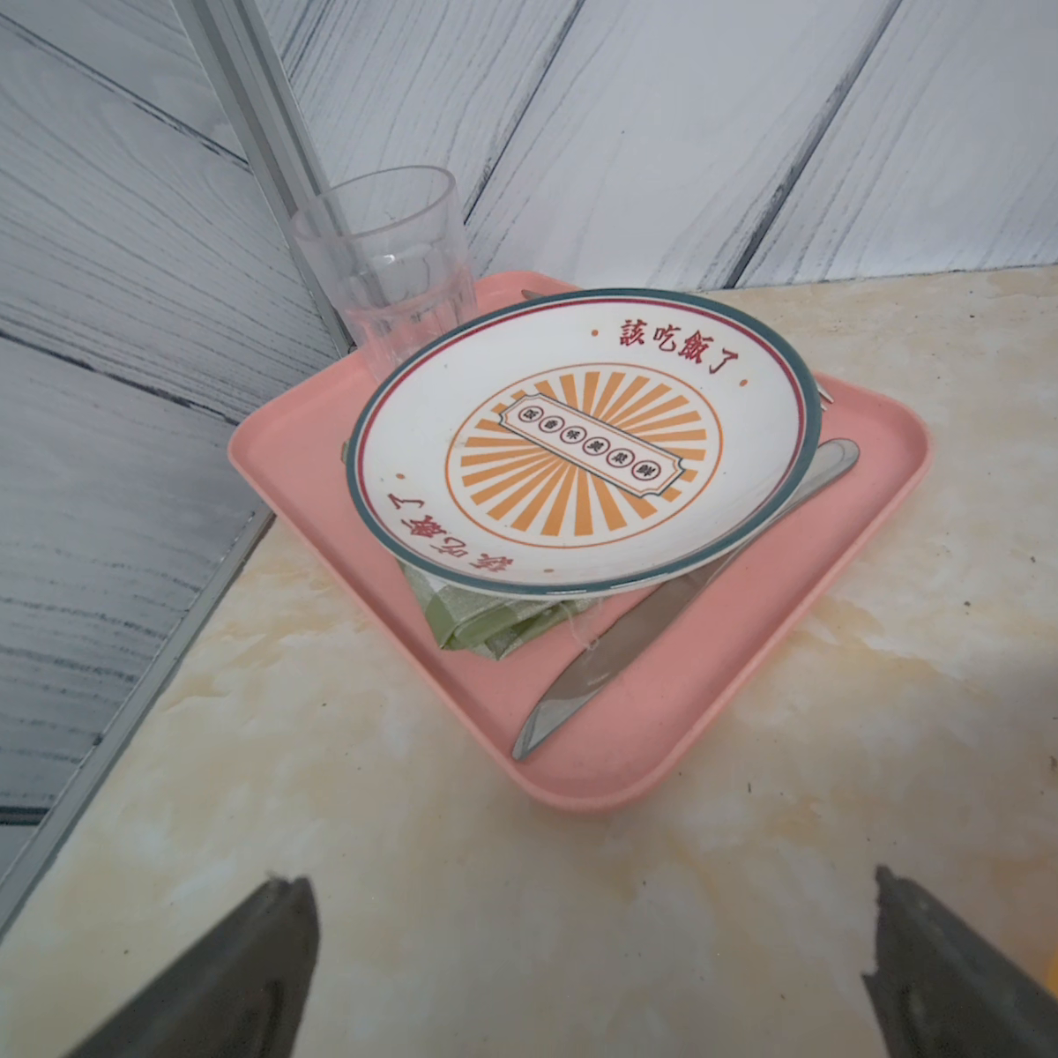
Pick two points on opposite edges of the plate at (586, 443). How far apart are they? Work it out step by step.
True size: about 18.7 cm
Edges: (349, 486), (817, 401)
Apparent size = sqrt((817 - 349)^2 + (486 - 401)^2) = 476 px
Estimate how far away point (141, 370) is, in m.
0.307
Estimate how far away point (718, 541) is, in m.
0.192
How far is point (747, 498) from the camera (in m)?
0.215
